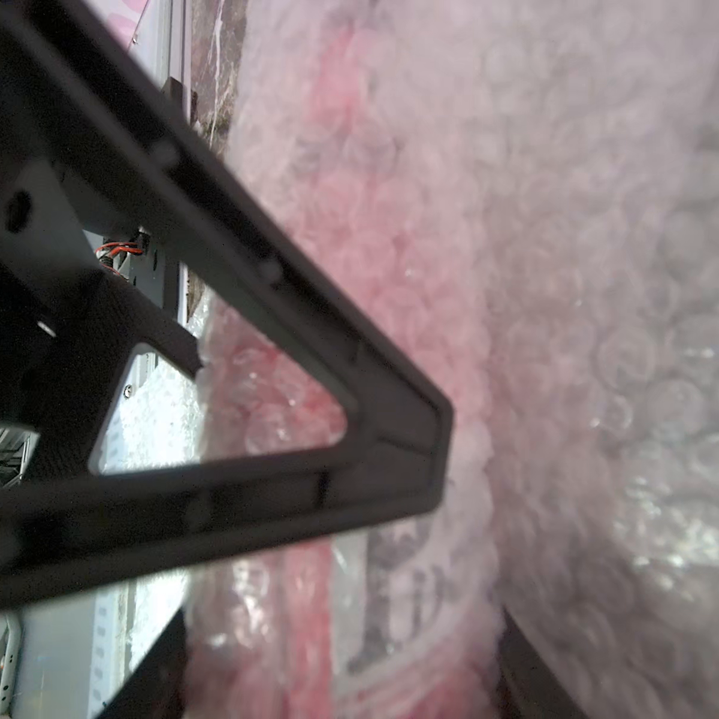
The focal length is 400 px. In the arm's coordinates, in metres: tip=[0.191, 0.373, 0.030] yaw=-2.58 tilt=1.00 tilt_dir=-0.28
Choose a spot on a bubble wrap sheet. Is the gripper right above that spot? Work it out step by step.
Bubble wrap sheet: at (600, 193)
Where the gripper would land: (402, 571)
Gap right in the image ≈ 0.058 m
Gap up in the image ≈ 0.083 m
Image right, in the arm's axes = (cos(yaw), sin(yaw)) = (cos(-2.58), sin(-2.58)) = (-0.846, -0.533)
Image up, in the arm's axes = (-sin(yaw), cos(yaw)) = (0.533, -0.846)
Move = gap right × image right + gap up × image up = 0.058 × (-0.846, -0.533) + 0.083 × (0.533, -0.846) = (-0.005, -0.101) m
Target = tip + move = (0.191, 0.373) + (-0.005, -0.101) = (0.186, 0.272) m
Distance to move = √((-0.005)² + (-0.101)²) = 0.101 m
Lined up (within 0.02 m)? 0.101 ≥ 0.02, so no
